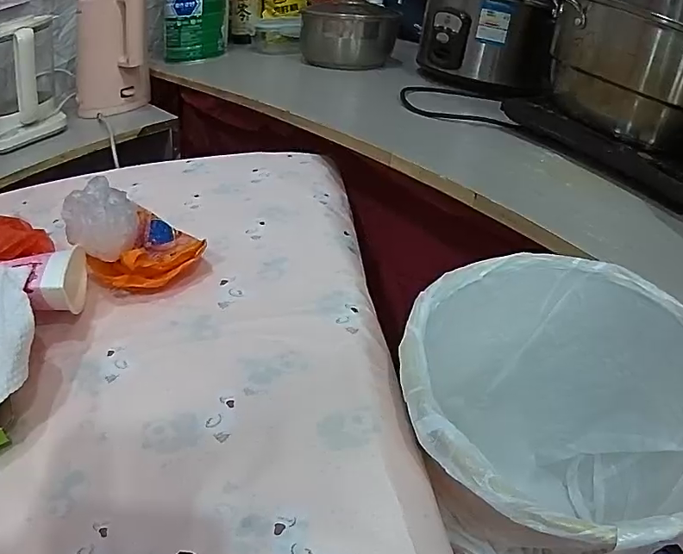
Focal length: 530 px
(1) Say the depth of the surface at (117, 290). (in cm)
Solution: The depth is 39.8 centimeters.
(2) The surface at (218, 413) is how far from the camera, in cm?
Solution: Roughly 29.5 centimeters from the viewpoint.
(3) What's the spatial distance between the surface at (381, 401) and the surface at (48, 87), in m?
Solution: Close to 0.879 meters.
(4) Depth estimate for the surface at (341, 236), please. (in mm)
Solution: Around 466 millimeters.
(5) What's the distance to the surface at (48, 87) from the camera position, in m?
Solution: I'd say 0.823 meters.
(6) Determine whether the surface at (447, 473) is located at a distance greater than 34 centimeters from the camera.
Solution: No
